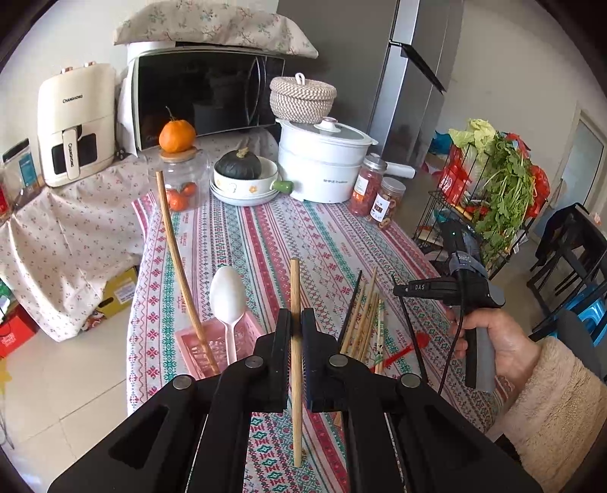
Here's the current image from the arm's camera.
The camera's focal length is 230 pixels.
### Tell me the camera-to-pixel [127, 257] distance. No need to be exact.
about 56 cm

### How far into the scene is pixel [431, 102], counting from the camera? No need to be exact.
about 83 cm

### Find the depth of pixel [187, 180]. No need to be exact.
about 49 cm

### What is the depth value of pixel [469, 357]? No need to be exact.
about 21 cm

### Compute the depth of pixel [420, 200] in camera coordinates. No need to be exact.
about 166 cm

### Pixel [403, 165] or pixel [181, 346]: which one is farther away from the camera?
pixel [403, 165]

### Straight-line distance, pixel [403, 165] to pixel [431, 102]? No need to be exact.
about 62 cm

